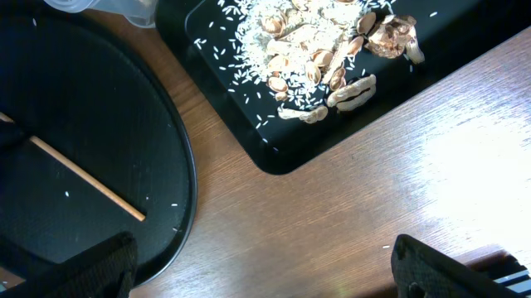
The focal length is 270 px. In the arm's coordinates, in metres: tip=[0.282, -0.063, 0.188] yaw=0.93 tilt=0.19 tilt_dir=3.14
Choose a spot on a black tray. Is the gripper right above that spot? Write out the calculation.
Black tray: at (470, 25)
Where the gripper would land: (286, 132)
Error right in the image: about 0.158 m
Error up in the image: about 0.101 m
Image right, in the arm's axes = (cos(yaw), sin(yaw)) = (cos(0.93), sin(0.93)) = (0.598, 0.802)
Image up, in the arm's axes = (-sin(yaw), cos(yaw)) = (-0.802, 0.598)
Move = error right * image right + error up * image up = 0.158 * (0.598, 0.802) + 0.101 * (-0.802, 0.598) = (0.013, 0.187) m
New position = tip + move = (0.282, -0.063) + (0.013, 0.187) = (0.295, 0.124) m
Distance to move = sqrt(0.013^2 + 0.187^2) = 0.187 m
Lined up (within 0.02 m)? 0.187 >= 0.02, so no
